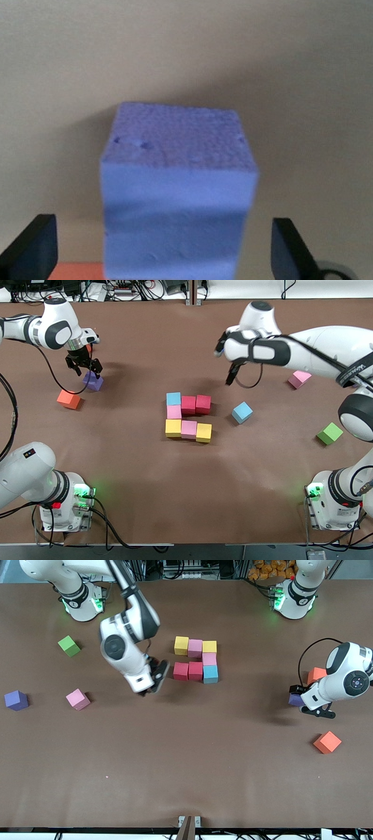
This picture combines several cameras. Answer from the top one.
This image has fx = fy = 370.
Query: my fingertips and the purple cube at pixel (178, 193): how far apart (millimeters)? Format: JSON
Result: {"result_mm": 32}
